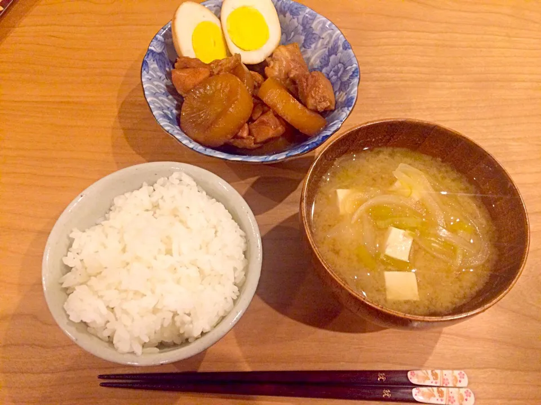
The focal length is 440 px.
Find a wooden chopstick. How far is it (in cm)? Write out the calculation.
Pixel: (306, 378)
Opposite edges: (98, 376), (467, 381)
Apparent size = √((467 - 98)² + (381 - 376)²) = 369 px
Physical size ≈ 20.1 cm
Depth = focal length · physical size / apparent size = 440 · 20.1 / 369 = 24.0 cm
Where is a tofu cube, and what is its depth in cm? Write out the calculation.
Pixel: (401, 286)
Opposite edges: (385, 278), (418, 293)
Apparent size = √((418 - 385)² + (293 - 278)²) = 36 px
Physical size ≈ 1.9 cm
Depth = focal length · physical size / apparent size = 440 · 1.9 / 36 = 23.2 cm
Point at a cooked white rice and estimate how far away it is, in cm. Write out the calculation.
Pixel: (156, 266)
Opposite edges: (74, 320), (231, 217)
Apparent size = √((231 - 74)² + (320 - 217)²) = 188 px
Physical size ≈ 10.2 cm
Depth = focal length · physical size / apparent size = 440 · 10.2 / 188 = 23.9 cm
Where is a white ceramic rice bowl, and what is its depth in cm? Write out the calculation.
Pixel: (97, 209)
Opposite edges: (43, 285), (256, 223)
Apparent size = √((256 - 43)² + (285 - 223)²) = 222 px
Physical size ≈ 12.2 cm
Depth = focal length · physical size / apparent size = 440 · 12.2 / 222 = 24.2 cm
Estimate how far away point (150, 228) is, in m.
0.250
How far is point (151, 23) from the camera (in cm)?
37.0
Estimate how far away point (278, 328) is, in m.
0.259
